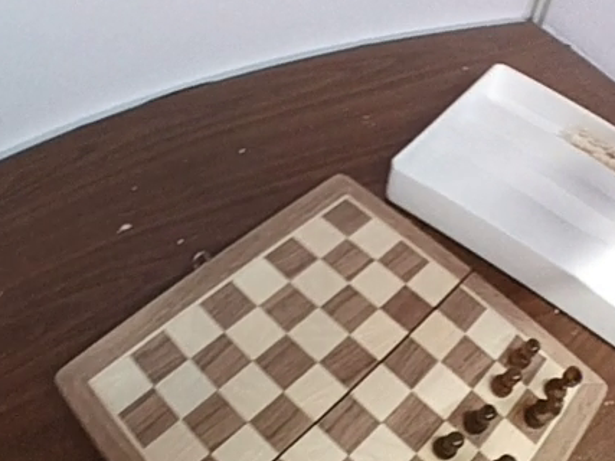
The range from the camera to pixel (x=393, y=401) is 0.295 m.
The distance from the camera to pixel (x=25, y=38) is 0.426 m.
Between pixel (x=33, y=343) and pixel (x=81, y=160), the distance is 0.209 m.
